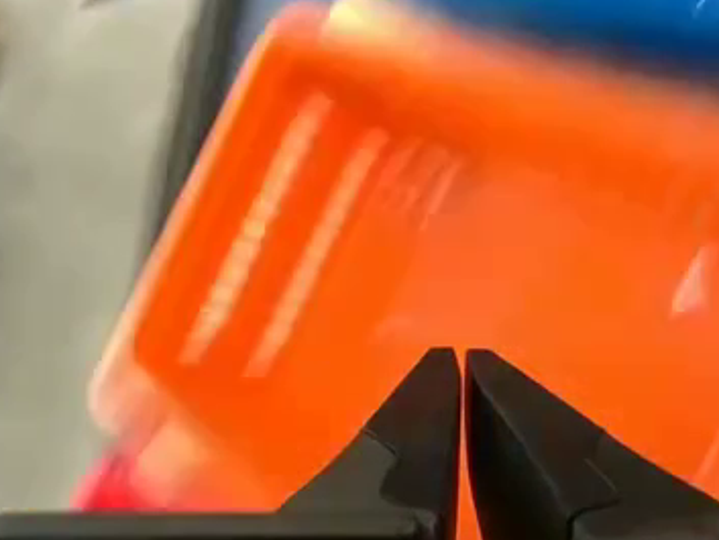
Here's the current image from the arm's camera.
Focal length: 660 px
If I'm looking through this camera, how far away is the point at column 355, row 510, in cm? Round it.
6

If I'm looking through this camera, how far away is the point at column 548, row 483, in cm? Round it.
6

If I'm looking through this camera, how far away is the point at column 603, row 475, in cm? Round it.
6

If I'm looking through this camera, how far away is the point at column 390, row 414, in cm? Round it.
8

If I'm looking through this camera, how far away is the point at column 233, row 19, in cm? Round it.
39

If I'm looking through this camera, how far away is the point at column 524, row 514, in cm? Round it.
7

